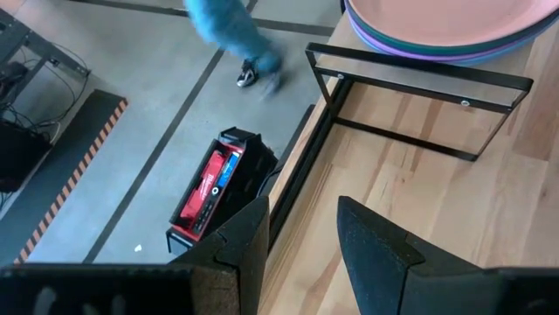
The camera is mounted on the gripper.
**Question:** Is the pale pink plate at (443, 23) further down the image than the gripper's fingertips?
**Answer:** no

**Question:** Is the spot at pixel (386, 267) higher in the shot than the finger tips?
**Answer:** no

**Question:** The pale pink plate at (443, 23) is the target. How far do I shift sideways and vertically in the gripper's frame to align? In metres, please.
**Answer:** 0.139 right, 0.086 up

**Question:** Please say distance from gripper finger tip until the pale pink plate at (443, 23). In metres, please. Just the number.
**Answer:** 0.250

